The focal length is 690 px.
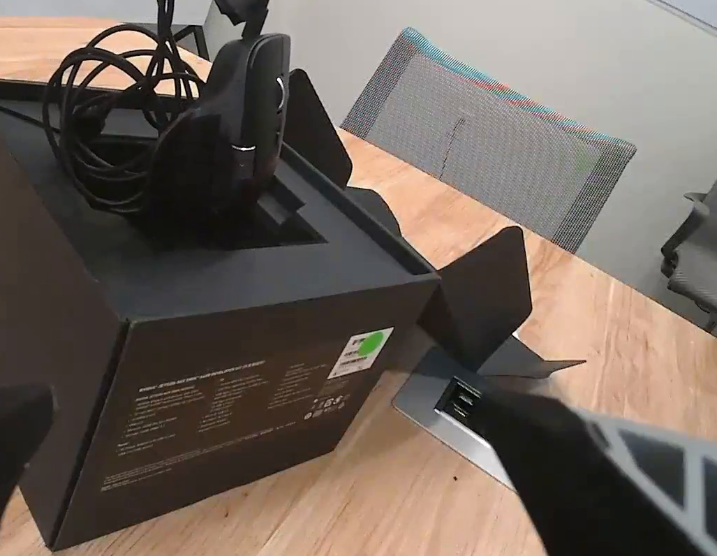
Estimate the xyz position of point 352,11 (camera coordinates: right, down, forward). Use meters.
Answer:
(-0.007, -1.131, 2.803)

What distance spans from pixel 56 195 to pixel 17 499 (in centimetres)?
16.1

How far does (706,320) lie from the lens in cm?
246.4

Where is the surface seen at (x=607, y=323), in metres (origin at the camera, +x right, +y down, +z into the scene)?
(0.322, 0.059, 0.901)

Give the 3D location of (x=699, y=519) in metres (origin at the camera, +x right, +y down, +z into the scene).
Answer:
(0.037, 0.026, 0.074)

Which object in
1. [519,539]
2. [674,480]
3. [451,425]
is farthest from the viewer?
[451,425]

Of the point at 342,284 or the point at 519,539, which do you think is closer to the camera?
the point at 342,284

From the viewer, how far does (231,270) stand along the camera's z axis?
330mm

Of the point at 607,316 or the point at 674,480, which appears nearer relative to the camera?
the point at 674,480

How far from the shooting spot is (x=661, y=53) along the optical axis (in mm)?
2442

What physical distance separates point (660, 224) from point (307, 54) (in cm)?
160.9

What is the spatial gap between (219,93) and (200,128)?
0.062ft

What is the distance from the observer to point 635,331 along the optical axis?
0.93 m

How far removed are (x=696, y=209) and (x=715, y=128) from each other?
409 mm

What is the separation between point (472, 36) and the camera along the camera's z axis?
8.725 feet

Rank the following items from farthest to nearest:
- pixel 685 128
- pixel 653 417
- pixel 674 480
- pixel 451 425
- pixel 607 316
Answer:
pixel 685 128, pixel 607 316, pixel 653 417, pixel 451 425, pixel 674 480

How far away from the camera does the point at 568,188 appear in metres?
1.11

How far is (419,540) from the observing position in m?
0.45

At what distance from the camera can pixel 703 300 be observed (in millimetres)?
2116

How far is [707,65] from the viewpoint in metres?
2.40

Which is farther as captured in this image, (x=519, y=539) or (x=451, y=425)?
(x=451, y=425)

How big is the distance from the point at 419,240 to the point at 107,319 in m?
0.62

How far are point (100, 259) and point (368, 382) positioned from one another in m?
0.21
